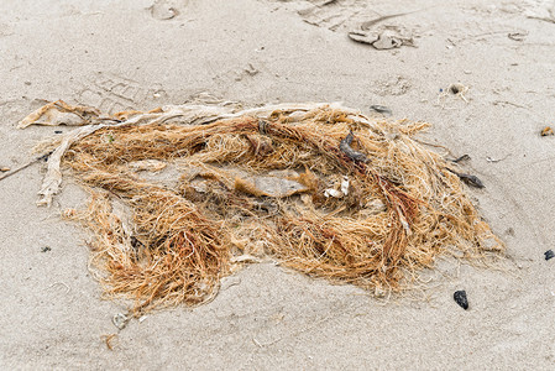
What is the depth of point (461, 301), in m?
2.562
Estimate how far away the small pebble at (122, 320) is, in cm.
230.7
